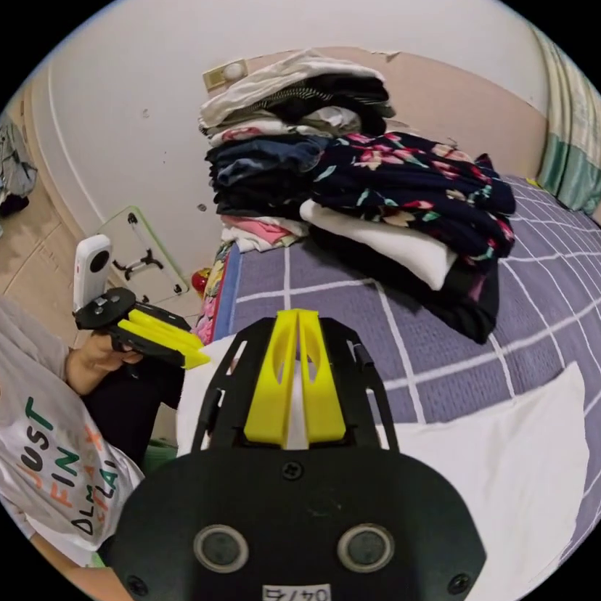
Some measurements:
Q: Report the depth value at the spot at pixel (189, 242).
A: 148.7 cm
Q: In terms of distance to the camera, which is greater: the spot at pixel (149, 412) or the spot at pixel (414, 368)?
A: The spot at pixel (149, 412)
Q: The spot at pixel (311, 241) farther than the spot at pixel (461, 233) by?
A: 36.2 cm
